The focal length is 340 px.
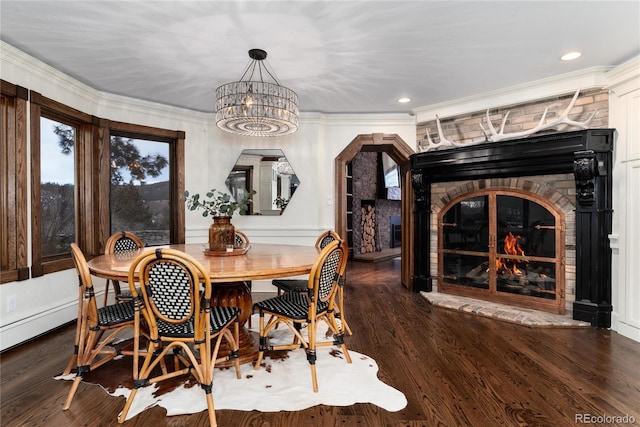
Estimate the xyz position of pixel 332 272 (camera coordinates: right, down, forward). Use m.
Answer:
(0.08, 0.39, 2.24)

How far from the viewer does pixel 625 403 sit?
1.89m

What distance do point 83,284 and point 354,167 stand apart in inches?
243

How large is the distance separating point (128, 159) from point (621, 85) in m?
5.15

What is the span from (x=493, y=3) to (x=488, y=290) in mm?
2906

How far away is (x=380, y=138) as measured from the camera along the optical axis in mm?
4531

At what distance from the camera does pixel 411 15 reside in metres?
2.23

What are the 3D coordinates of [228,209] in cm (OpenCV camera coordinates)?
(-73, -3, 267)

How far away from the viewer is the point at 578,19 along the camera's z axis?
229 centimetres

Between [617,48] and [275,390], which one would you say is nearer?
[275,390]

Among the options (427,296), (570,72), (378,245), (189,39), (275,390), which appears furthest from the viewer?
(378,245)

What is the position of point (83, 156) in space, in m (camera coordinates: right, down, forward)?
(-2.53, -0.61, 3.60)

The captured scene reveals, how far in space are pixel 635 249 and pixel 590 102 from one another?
4.60 feet

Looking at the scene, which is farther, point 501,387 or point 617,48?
point 617,48

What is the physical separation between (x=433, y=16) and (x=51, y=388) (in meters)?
3.39

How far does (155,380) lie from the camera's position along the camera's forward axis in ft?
6.23

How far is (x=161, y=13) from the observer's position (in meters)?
2.21

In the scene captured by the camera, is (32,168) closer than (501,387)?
No

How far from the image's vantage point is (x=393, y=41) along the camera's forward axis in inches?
101

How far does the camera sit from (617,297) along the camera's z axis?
3014 mm

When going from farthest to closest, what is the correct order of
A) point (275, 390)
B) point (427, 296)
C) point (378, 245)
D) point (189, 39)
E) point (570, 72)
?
1. point (378, 245)
2. point (427, 296)
3. point (570, 72)
4. point (189, 39)
5. point (275, 390)

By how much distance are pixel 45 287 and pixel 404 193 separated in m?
4.09

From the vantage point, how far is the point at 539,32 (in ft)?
8.08
